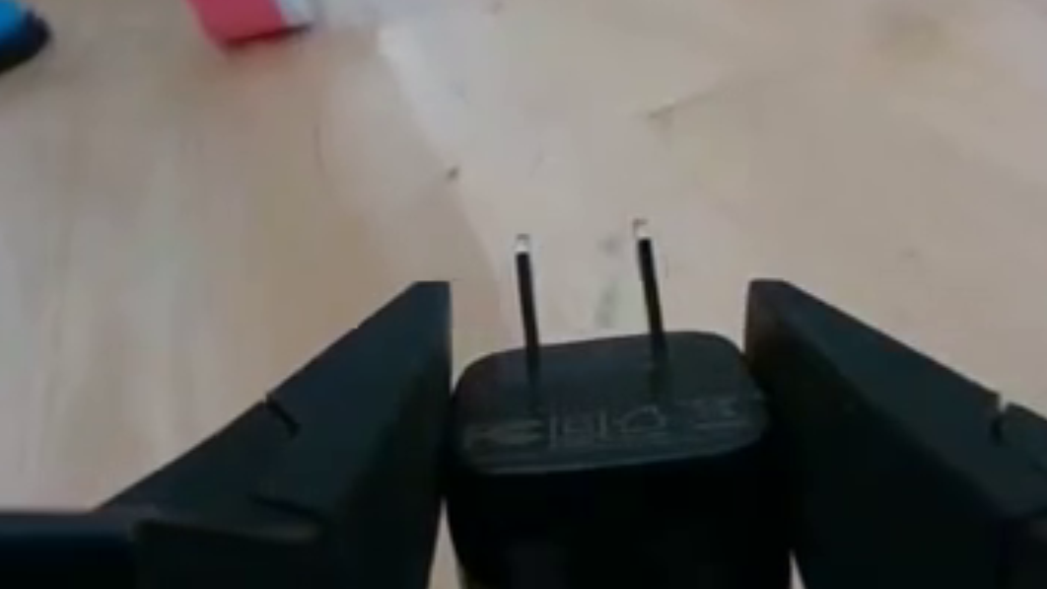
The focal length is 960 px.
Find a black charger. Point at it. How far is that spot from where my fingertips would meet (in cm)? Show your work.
Where the fingertips would meet: pixel (594, 322), depth ~ 10.9 cm
Black charger: pixel (616, 480), depth ~ 8.3 cm
Ahead = object depth - fingertip depth = 8.3 - 10.9 = -2.6 cm
Right of the fingertips ~ -0.1 cm
Down from the fingertips ~ 0.9 cm
Total distance = sqrt(ahead**2 + right**2 + down**2) = sqrt((-2.6)**2 + (-0.1)**2 + 0.9**2) = 2.8 cm
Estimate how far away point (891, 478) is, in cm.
7.3
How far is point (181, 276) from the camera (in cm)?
22.0
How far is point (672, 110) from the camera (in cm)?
22.7
